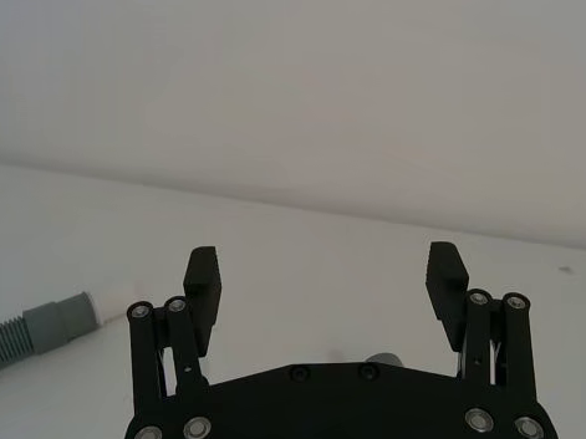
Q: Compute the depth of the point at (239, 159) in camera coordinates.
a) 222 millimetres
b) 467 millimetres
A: b
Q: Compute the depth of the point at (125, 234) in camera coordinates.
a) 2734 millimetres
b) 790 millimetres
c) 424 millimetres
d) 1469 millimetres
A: c
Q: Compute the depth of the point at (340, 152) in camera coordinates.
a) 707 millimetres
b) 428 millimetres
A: b
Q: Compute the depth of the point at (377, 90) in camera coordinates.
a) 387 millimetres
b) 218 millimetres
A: a
